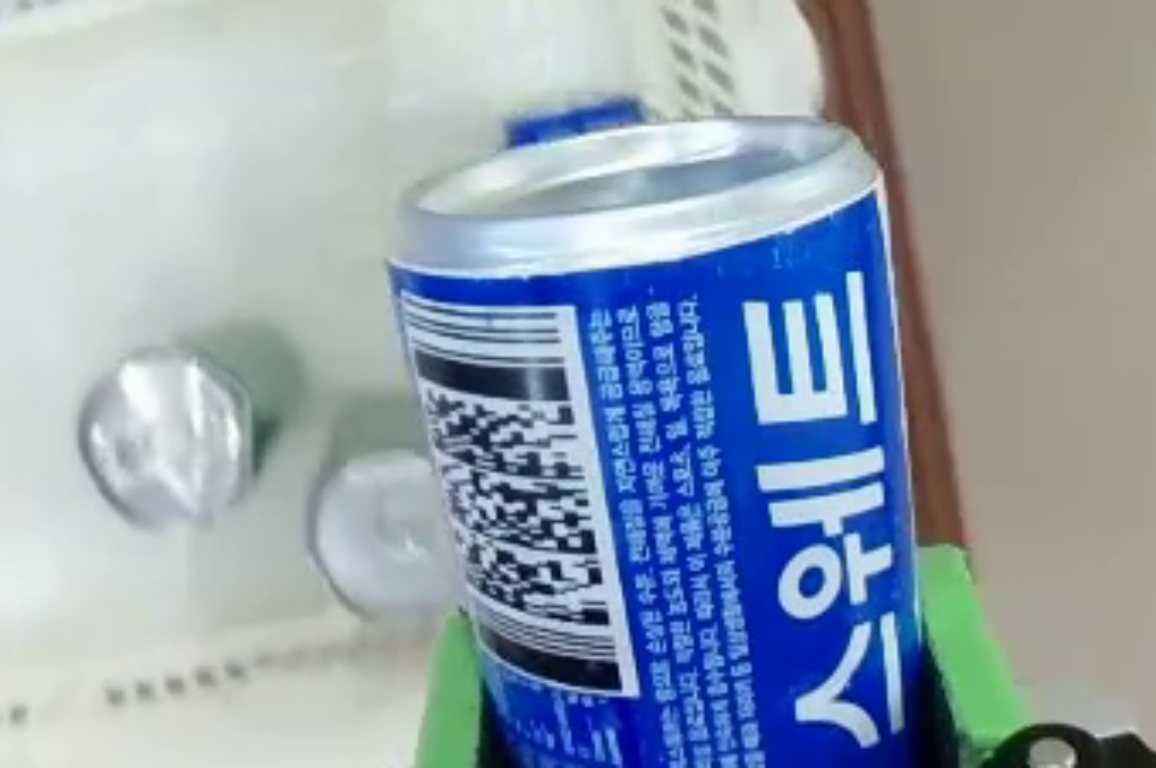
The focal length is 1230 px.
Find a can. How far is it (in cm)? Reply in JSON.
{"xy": [647, 310], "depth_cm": 10.4}
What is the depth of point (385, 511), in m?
0.34
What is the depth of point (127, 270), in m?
0.44
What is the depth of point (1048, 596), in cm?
53.7
